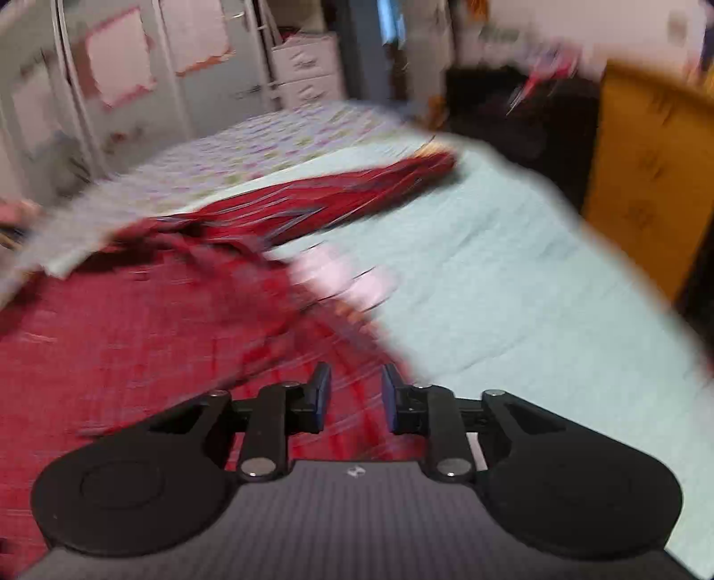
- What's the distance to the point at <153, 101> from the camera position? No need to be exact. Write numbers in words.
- One hundred forty-eight centimetres
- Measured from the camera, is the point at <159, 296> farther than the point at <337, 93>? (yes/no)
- No
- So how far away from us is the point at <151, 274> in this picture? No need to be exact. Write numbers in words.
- Thirty-three centimetres
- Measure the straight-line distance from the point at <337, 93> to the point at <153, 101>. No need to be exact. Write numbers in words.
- One hundred sixteen centimetres
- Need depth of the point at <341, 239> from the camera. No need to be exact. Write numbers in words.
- Thirty-one centimetres
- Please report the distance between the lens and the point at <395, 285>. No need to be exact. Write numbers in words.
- Twenty-five centimetres
